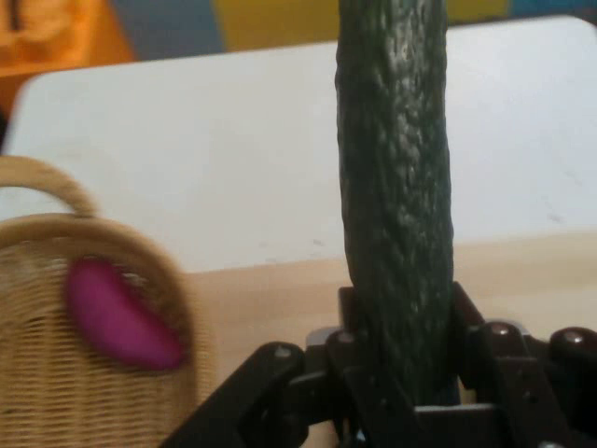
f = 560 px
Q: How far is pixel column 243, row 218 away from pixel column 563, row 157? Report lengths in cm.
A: 28.2 centimeters
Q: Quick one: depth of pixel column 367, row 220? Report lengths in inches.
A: 6.0 inches
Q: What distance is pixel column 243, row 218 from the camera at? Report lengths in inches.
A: 19.4 inches
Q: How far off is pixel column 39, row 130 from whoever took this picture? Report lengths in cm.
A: 56.1 centimeters
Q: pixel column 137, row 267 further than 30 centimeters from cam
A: yep
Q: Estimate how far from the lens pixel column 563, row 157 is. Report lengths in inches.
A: 19.4 inches
